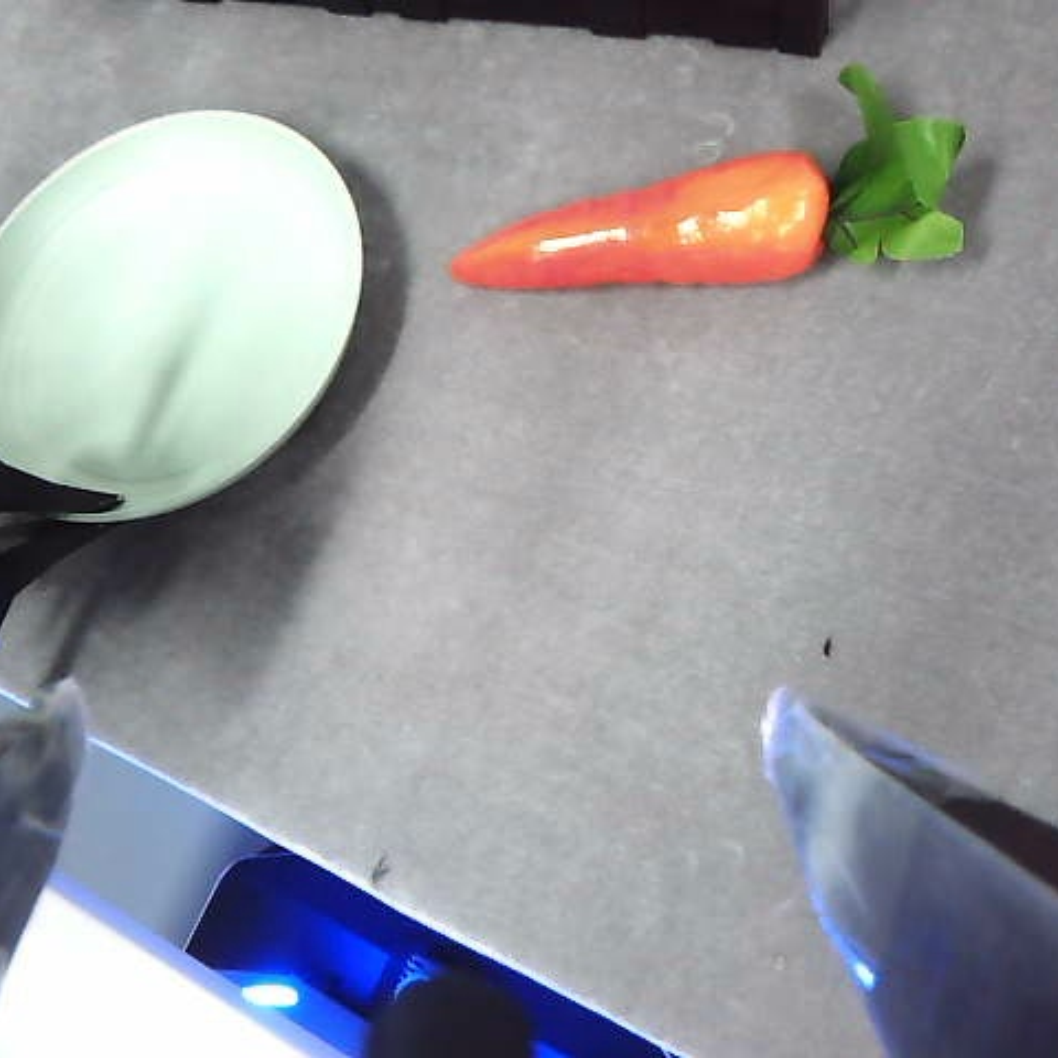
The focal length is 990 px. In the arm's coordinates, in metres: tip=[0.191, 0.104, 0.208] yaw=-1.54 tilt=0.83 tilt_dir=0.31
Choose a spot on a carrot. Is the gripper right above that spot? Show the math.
Carrot: at (649, 221)
Spot straight below the gripper: (611, 860)
Offset right in the image ≈ 0.032 m
Offset up in the image ≈ 0.209 m
Image right, in the arm's axes = (cos(yaw), sin(yaw)) = (cos(-1.54), sin(-1.54)) = (0.031, -1.000)
Image up, in the arm's axes = (-sin(yaw), cos(yaw)) = (1.000, 0.031)
Move = offset right × image right + offset up × image up = 0.032 × (0.031, -1.000) + 0.209 × (1.000, 0.031) = (0.210, -0.026) m
Goal = tip + move = (0.191, 0.104) + (0.210, -0.026) = (0.401, 0.078) m
Length of the move = √(0.210² + (-0.026)²) = 0.212 m
Lined up (within 0.02 m)? 0.212 ≥ 0.02, so no
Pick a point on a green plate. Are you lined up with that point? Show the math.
Green plate: at (155, 309)
Spot straight below the gripper: (611, 860)
Offset right in the image ≈ -0.188 m
Offset up in the image ≈ 0.239 m
Image right, in the arm's axes = (cos(yaw), sin(yaw)) = (cos(-1.54), sin(-1.54)) = (0.031, -1.000)
Image up, in the arm's axes = (-sin(yaw), cos(yaw)) = (1.000, 0.031)
Move = offset right × image right + offset up × image up = -0.188 × (0.031, -1.000) + 0.239 × (1.000, 0.031) = (0.233, 0.195) m
Goal = tip + move = (0.191, 0.104) + (0.233, 0.195) = (0.424, 0.299) m
Length of the move = √(0.233² + 0.195²) = 0.304 m
Lined up (within 0.02 m)? 0.304 ≥ 0.02, so no
